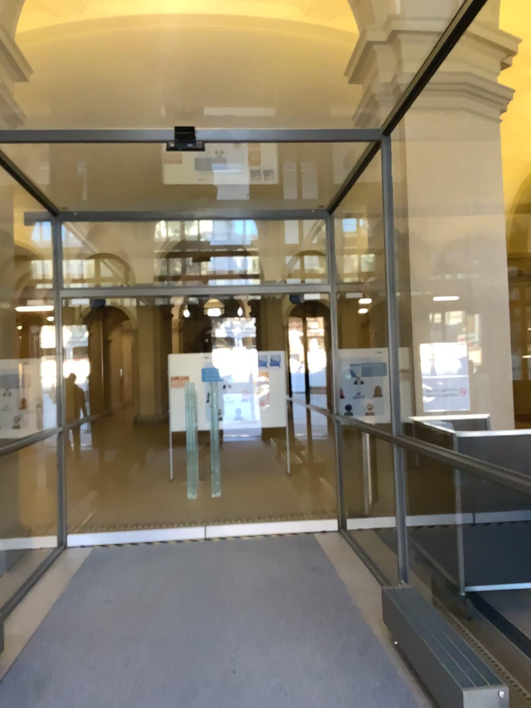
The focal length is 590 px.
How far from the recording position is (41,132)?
12.8 ft

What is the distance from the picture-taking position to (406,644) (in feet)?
9.86

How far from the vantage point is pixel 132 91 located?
3447 millimetres

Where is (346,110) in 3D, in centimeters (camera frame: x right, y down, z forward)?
(53, -153, 384)

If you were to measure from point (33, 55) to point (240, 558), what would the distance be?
3856 millimetres

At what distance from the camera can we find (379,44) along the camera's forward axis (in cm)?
306

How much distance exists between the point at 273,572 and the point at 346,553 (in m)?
0.71

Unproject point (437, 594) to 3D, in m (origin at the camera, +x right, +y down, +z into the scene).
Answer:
(1.20, 1.73, 4.12)

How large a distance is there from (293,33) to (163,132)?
1.38 meters

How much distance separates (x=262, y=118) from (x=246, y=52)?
2.78 feet

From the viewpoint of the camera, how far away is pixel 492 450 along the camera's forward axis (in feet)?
13.5

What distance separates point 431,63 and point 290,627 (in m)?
3.37

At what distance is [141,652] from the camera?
3.38 m

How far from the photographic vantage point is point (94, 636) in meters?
3.60

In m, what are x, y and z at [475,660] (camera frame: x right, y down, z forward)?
(0.93, 1.39, 2.61)

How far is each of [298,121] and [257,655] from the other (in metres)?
3.31

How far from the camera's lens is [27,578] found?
4555 millimetres

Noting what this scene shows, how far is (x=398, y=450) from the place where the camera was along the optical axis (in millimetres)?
3959
